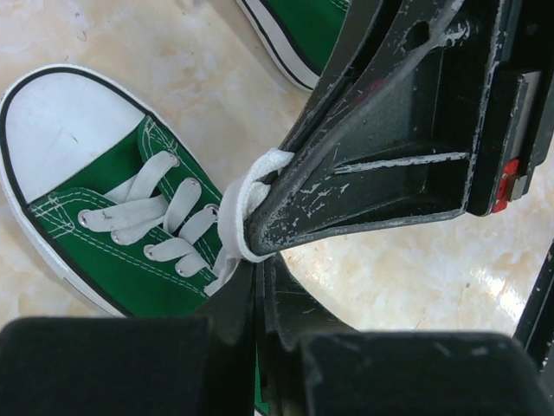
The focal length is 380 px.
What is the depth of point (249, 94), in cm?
26.2
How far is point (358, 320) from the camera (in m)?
0.269
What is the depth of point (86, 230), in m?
0.178
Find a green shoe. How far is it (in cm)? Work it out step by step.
Pixel: (112, 195)
Edges: (38, 250), (177, 137)
Size in pixels = sqrt((177 - 38)^2 + (250 - 137)^2) = 179 px
True size: about 8.9 cm
Depth = focal length * true size / size in pixels = 380 * 8.9 / 179 = 18.9 cm
